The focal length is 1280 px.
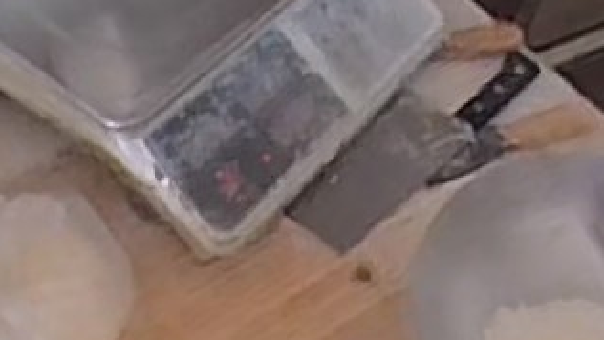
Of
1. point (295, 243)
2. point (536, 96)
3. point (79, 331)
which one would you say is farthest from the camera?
point (536, 96)

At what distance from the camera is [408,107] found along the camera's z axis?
1081 mm

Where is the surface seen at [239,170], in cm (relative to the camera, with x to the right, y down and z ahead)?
(-4.7, 0.1, 96.5)

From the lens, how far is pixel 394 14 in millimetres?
1072

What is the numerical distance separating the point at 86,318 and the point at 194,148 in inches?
6.24

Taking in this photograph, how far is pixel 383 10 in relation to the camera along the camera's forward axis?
1065 millimetres

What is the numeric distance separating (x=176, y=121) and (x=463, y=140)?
25.4cm

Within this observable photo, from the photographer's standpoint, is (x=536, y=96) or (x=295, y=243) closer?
(x=295, y=243)

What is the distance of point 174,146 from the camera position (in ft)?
3.110

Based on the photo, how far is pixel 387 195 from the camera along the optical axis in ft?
3.402

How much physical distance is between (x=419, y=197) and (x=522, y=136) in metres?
0.102

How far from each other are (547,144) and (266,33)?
250 mm

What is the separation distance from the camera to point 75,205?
91.1 centimetres

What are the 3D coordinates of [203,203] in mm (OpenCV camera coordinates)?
(-73, 25, 948)

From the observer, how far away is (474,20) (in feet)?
3.811

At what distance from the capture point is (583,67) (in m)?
2.130

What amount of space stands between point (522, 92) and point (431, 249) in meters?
0.240

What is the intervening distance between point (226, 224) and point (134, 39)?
0.428m

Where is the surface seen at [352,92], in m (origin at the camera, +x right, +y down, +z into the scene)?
(0.040, -0.062, 1.024)

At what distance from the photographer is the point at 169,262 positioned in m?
0.953

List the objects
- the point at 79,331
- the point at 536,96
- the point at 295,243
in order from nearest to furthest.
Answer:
the point at 79,331
the point at 295,243
the point at 536,96

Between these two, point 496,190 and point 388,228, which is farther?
point 388,228
